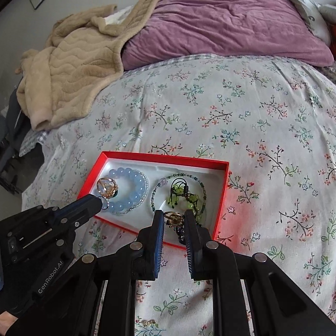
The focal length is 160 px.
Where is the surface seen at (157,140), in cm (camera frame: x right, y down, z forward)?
(-1.9, -4.8, 27.7)

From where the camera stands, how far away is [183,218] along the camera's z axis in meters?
0.124

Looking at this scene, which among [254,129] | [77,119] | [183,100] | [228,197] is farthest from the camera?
[77,119]

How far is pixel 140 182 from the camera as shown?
0.193m

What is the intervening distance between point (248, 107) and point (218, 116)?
6.0 cm

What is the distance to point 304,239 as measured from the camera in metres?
0.116

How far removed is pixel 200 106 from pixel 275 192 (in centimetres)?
20.0

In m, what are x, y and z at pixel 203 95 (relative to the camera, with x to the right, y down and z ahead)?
(0.068, -0.142, 0.282)

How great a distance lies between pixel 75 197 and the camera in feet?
0.865

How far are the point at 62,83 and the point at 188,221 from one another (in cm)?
77.8

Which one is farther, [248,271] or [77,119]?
[77,119]

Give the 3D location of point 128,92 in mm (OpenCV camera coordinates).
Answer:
(-102, -195, 369)

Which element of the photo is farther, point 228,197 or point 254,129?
point 254,129

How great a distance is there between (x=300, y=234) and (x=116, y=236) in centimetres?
23.9

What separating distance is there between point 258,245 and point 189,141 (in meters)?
0.182

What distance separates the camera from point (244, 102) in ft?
0.827

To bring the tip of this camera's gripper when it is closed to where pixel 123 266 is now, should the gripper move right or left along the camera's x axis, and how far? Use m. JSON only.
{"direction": "left", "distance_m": 0.028}

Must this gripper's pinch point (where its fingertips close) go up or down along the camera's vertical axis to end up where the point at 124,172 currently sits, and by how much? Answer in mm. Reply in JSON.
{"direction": "up", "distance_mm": 36}

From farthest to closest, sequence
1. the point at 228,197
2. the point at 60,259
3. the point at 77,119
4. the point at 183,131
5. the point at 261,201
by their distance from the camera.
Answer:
the point at 77,119 → the point at 183,131 → the point at 228,197 → the point at 261,201 → the point at 60,259

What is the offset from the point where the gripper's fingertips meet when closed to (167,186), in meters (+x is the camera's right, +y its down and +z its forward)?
(-0.007, -0.020, 0.056)

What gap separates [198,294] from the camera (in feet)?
0.423

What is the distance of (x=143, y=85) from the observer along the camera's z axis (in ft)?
1.140

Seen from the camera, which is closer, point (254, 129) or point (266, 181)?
point (266, 181)

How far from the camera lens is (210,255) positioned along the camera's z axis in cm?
7.0

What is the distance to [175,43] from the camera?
0.414 metres

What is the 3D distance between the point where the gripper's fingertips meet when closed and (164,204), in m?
0.048

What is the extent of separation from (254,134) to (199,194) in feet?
0.456
